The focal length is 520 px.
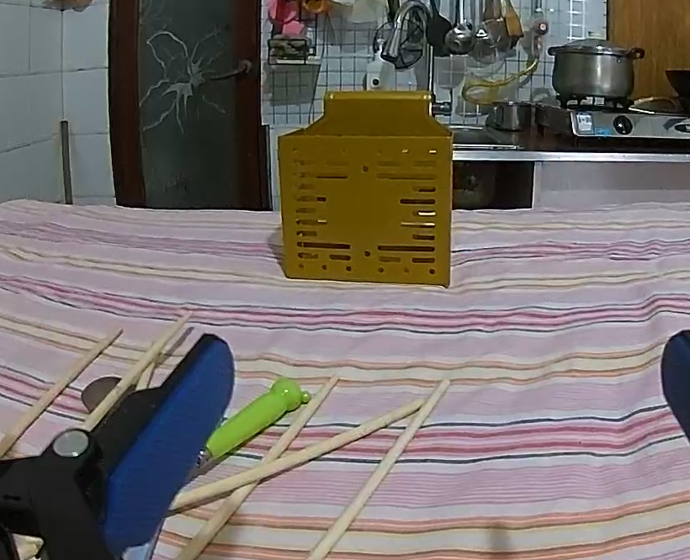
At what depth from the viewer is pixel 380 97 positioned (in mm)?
478

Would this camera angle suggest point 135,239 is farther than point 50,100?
No

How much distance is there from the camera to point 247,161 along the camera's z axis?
5.953 ft

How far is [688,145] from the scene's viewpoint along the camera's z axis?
1150 mm

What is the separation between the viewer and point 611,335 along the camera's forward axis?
0.33 metres

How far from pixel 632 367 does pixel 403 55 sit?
1.45 m

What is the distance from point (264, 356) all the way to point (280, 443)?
9.6 cm

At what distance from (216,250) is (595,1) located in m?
1.64

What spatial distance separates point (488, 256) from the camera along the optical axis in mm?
494

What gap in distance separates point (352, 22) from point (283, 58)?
245 mm

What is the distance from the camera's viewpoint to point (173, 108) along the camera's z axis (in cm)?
178.6

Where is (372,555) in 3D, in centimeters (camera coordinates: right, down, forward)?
(0.6, 11.5, 19.3)

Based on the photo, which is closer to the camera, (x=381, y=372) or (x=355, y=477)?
(x=355, y=477)

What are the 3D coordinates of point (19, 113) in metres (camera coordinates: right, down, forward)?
(-1.210, -0.516, 1.540)

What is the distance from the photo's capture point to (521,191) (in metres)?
1.22

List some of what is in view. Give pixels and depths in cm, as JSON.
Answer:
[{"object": "pot", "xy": [594, 68], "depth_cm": 119.9}]

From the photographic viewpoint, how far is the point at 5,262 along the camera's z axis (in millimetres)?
485
